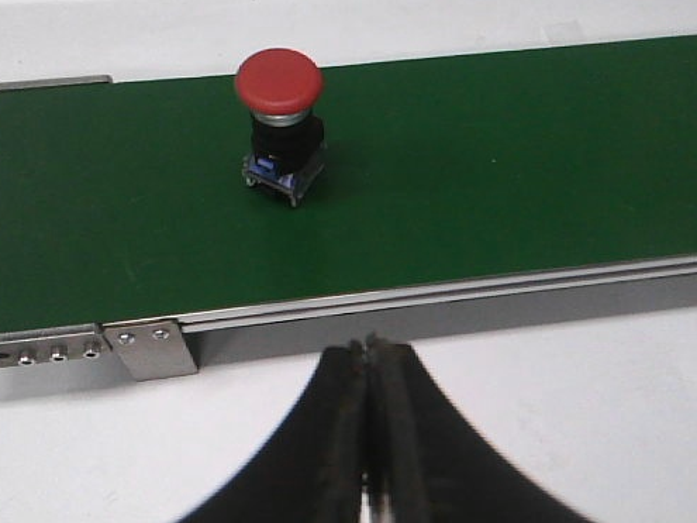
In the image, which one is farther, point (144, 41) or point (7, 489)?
point (144, 41)

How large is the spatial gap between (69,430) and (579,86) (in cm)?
33.7

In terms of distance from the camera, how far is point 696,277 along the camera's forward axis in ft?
1.372

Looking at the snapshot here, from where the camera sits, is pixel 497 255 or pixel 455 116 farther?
pixel 455 116

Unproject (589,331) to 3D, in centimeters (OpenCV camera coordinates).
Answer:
(13.9, 4.1, 40.0)

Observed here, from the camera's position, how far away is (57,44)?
1.614 feet

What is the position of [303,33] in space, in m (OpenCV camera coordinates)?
(-0.033, -0.169, 0.505)

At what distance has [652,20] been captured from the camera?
51.7cm

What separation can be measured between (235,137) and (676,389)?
279 millimetres

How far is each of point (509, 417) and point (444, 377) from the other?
40 millimetres

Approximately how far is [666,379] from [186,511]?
0.265 meters

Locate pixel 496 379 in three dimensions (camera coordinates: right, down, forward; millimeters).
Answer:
(82, 66, 385)

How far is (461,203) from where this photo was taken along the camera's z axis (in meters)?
0.356

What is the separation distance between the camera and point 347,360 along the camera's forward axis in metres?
0.112

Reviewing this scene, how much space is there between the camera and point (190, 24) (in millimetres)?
506

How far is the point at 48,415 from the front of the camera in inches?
14.55

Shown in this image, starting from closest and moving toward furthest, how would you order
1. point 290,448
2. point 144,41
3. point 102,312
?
point 290,448 → point 102,312 → point 144,41

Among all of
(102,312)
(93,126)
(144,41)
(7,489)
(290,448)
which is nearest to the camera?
(290,448)

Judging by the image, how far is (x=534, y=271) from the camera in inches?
13.33

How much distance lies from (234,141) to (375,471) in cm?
29.4

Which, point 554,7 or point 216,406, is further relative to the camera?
point 554,7

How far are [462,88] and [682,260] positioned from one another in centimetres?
15.0

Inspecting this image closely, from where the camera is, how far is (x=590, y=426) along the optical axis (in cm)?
37.3
